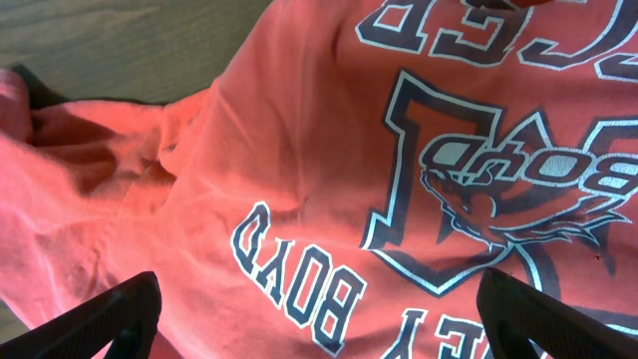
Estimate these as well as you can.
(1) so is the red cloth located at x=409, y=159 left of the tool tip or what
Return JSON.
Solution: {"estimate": false}
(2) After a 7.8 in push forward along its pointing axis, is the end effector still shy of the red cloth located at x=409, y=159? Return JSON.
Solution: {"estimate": false}
